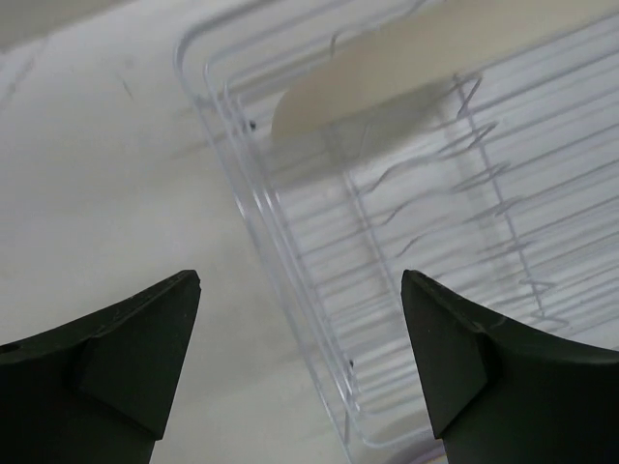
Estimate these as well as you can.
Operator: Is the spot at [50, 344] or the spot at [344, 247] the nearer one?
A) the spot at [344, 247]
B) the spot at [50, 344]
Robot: B
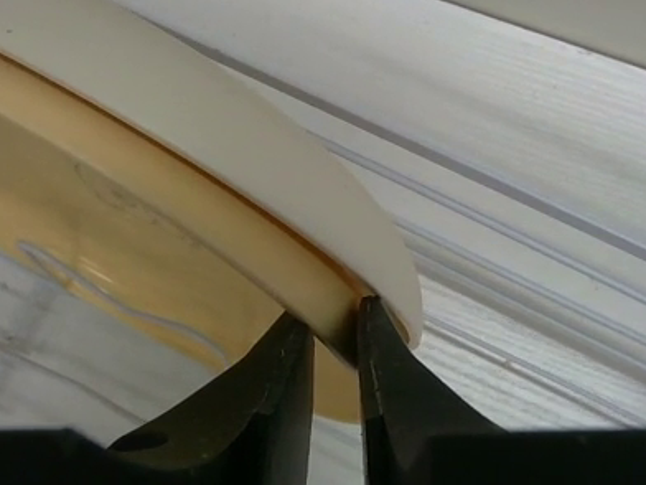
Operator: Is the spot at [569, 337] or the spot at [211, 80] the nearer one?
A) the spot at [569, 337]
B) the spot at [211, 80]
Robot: B
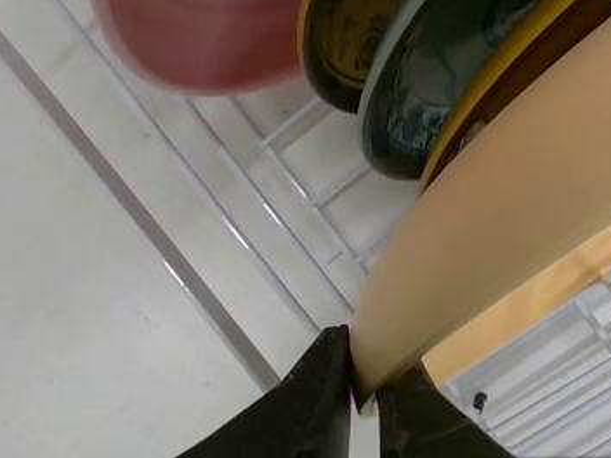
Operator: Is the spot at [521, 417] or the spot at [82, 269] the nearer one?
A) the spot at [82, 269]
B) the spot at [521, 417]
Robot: B
